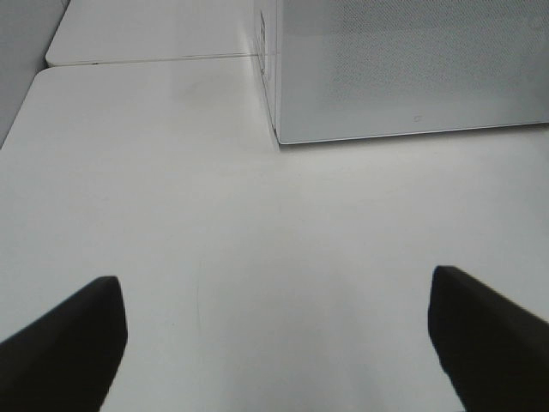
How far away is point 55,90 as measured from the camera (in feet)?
2.059

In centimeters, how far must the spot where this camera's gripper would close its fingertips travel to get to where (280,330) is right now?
27.5

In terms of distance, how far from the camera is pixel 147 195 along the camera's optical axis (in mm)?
489

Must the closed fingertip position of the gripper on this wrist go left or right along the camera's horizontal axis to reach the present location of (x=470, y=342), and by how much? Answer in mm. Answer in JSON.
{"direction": "right", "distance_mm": 46}

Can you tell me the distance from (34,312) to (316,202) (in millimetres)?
299

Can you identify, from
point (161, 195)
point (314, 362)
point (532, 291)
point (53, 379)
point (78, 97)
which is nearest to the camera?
point (53, 379)

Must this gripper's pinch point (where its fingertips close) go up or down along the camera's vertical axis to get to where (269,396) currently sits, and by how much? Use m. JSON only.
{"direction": "down", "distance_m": 0.135}

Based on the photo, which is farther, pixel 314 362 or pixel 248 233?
pixel 248 233

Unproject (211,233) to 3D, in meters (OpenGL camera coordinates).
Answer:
(-0.066, -0.049, -0.452)

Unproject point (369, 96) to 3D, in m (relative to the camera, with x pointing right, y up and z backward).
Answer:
(0.112, 0.105, -0.493)

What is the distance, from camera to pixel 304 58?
44.6cm

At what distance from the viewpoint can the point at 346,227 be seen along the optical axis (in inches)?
18.03

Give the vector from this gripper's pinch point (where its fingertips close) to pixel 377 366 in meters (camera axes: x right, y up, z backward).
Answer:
(0.088, -0.118, -0.236)

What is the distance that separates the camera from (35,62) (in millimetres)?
659

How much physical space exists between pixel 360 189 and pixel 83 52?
508mm

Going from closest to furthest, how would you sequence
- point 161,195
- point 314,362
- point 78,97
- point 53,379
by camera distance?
1. point 53,379
2. point 314,362
3. point 161,195
4. point 78,97

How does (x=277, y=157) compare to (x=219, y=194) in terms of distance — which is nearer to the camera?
(x=219, y=194)

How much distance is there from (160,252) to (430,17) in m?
0.362

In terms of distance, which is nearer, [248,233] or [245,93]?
[248,233]

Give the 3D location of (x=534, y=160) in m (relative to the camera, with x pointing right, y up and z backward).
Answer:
(0.324, 0.034, -0.529)

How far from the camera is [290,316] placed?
15.28 inches

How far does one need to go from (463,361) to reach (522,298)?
0.358 metres

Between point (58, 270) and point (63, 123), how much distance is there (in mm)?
241

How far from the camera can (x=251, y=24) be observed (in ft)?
2.521

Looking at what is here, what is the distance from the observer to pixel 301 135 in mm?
525

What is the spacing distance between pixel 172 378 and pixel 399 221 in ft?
0.902

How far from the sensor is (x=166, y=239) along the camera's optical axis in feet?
1.463
